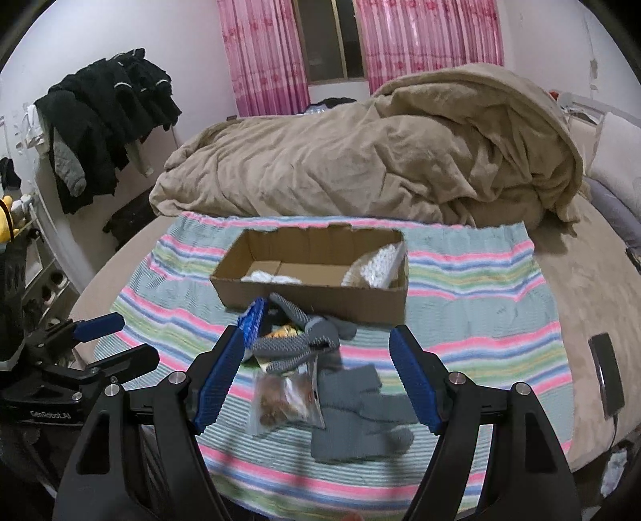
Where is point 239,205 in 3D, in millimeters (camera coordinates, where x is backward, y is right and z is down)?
(-587, -195, -143)

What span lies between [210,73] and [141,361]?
3.018m

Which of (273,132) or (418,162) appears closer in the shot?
(418,162)

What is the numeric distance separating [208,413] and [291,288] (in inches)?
8.68

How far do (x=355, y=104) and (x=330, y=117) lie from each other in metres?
0.085

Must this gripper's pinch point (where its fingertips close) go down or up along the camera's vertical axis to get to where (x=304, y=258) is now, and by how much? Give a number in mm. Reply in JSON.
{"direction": "up", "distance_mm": 43}

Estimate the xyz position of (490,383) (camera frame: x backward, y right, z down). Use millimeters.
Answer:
(-211, 204, 142)

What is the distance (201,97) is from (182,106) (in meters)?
0.308

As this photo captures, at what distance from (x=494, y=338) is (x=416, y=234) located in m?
0.232

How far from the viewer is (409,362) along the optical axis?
0.279 feet

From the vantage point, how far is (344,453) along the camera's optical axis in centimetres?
17.1

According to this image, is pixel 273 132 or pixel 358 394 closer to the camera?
pixel 358 394

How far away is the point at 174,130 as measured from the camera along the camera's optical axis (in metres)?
1.746

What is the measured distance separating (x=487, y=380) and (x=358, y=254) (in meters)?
0.261

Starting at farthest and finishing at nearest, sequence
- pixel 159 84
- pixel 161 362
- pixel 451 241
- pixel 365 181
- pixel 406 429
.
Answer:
1. pixel 159 84
2. pixel 365 181
3. pixel 451 241
4. pixel 161 362
5. pixel 406 429

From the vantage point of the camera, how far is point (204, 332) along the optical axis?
0.319 meters

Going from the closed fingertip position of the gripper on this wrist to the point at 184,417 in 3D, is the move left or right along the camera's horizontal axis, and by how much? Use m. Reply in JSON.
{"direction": "left", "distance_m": 0.040}

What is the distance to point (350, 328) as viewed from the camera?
293mm

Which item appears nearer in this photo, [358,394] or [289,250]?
[358,394]

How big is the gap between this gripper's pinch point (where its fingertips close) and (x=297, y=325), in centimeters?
16.1

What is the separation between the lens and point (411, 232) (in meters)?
0.427

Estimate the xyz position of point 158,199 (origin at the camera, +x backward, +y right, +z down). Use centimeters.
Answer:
(-75.8, -58.7, -23.2)

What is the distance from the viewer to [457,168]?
1.273 feet

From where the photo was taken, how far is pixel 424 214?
44.8 centimetres

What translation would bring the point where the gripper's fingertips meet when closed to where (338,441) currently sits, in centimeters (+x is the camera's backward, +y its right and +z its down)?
(-4.9, 1.8, 12.3)

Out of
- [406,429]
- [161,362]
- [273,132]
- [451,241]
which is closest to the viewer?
[406,429]

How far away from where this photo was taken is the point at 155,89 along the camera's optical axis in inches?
42.24
